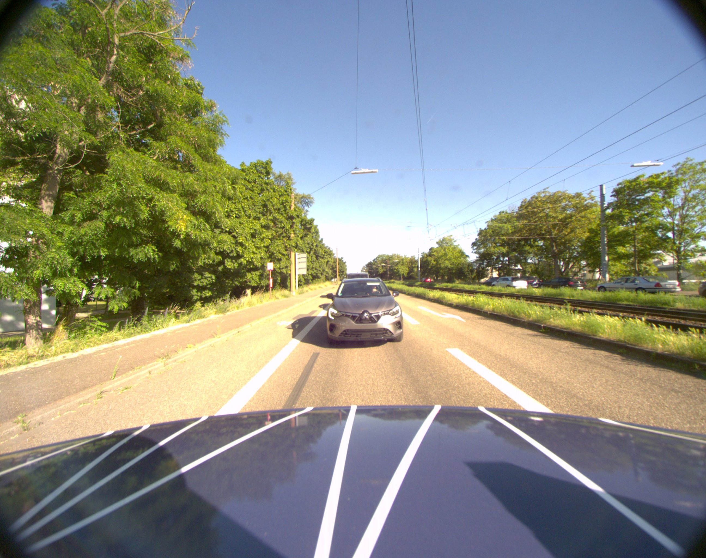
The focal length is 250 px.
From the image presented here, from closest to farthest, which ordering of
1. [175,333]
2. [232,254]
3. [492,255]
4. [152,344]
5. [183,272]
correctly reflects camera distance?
[152,344] < [175,333] < [183,272] < [232,254] < [492,255]

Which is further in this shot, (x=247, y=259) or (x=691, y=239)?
(x=691, y=239)

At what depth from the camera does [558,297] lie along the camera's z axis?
1592 centimetres

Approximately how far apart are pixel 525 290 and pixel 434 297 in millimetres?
8827

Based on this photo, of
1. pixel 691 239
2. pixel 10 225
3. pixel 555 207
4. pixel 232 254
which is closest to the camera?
pixel 10 225

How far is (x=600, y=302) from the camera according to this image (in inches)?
514

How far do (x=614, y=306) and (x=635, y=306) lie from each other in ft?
2.30

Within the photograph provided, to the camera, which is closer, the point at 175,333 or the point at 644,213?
the point at 175,333

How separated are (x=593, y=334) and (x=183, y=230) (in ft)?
30.7

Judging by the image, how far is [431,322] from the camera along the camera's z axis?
9250 millimetres

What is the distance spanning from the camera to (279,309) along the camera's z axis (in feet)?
47.4

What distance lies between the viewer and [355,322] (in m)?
5.09

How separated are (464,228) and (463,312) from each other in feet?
54.7

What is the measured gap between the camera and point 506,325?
8062mm

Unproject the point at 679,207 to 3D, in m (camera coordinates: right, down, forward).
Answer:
(30.98, -7.05, 23.60)

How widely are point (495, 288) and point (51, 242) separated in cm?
2697

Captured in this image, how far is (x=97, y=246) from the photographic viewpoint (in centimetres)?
632

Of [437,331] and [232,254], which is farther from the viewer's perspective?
[232,254]

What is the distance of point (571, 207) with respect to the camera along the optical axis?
2889cm

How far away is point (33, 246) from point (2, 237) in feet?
5.66

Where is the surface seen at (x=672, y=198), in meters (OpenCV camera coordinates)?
(29.05, -7.59, 22.64)

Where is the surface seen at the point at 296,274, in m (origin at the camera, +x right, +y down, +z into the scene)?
(-7.10, -0.91, 30.35)

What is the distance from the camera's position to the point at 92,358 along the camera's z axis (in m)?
5.64
